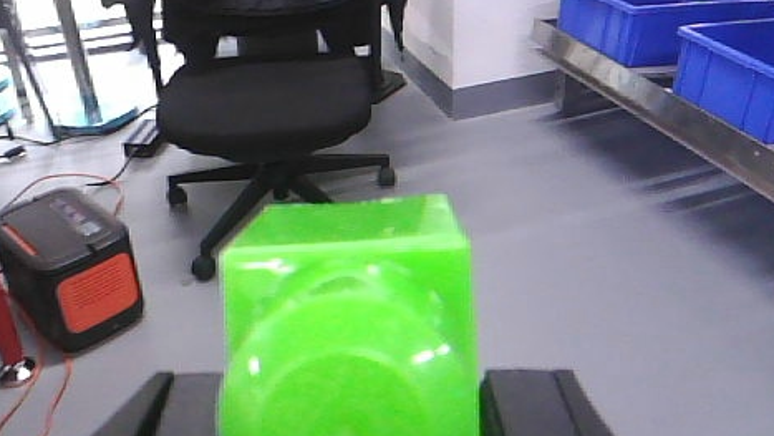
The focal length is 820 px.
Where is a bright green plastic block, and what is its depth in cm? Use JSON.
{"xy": [347, 420], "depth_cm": 8.5}
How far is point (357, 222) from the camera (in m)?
0.112
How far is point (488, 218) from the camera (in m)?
2.175
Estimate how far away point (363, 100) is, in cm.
190.6
